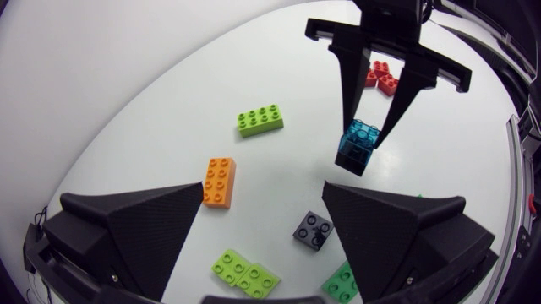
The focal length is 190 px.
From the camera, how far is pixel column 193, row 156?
Pixel column 193, row 156 sits about 28.3 centimeters away.
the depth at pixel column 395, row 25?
9.8 centimeters or so.
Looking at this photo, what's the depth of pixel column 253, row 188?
Its depth is about 23.1 centimeters.
